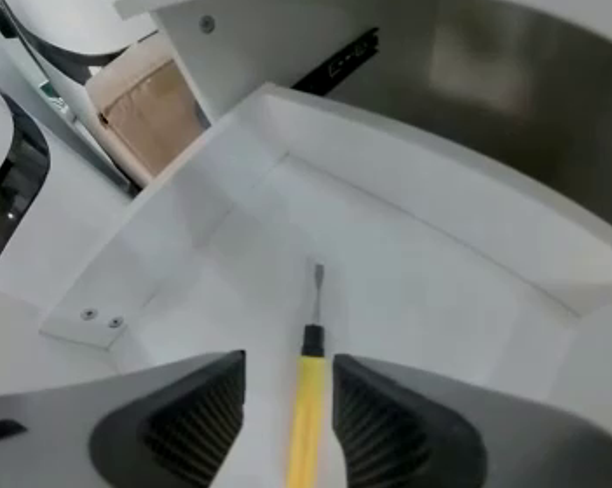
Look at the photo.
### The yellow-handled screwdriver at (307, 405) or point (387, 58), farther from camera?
Point (387, 58).

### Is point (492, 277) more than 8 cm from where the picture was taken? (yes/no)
Yes.

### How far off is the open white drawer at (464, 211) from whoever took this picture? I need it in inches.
~6.8 in.

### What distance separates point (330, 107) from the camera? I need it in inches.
~7.3 in.

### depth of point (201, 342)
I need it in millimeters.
~209 mm.

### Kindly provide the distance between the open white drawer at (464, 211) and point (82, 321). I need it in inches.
~12.8 in.

